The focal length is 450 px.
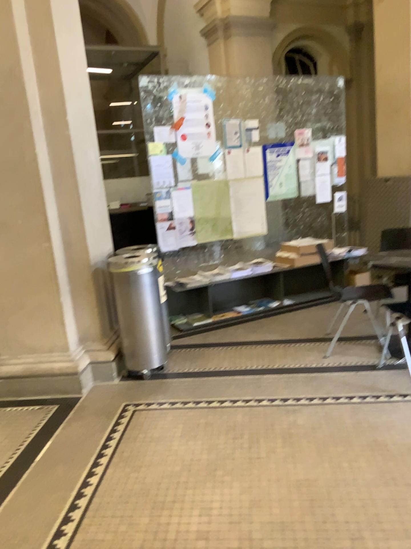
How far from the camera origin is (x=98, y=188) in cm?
356

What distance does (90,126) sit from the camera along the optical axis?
3506 millimetres

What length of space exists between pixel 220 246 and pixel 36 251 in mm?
2245

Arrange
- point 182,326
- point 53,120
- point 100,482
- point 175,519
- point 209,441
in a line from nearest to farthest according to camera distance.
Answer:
point 175,519 → point 100,482 → point 209,441 → point 53,120 → point 182,326

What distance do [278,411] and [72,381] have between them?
1.47 m

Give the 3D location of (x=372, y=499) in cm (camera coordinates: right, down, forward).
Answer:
(71, 97, 195)

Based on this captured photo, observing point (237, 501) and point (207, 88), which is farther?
point (207, 88)

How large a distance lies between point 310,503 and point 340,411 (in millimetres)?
808

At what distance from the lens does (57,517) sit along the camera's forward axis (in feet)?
6.63

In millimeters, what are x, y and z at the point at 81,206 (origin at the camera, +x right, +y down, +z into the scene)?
(-911, -487, 3312)

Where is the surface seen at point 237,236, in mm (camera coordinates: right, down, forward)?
(336, -396, 4879)

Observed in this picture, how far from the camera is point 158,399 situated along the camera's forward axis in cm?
303

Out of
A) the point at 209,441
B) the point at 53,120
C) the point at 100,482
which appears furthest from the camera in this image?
the point at 53,120

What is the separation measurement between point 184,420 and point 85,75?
266 cm

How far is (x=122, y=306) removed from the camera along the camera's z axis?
3.28 m

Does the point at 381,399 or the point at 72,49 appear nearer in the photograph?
the point at 381,399

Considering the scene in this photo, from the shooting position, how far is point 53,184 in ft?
10.4

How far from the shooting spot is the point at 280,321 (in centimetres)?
436

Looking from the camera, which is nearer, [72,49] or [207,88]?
[72,49]

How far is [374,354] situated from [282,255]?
1687 millimetres

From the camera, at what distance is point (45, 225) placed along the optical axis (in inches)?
123

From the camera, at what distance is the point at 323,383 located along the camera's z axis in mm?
3041

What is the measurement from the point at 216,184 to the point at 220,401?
8.13 feet
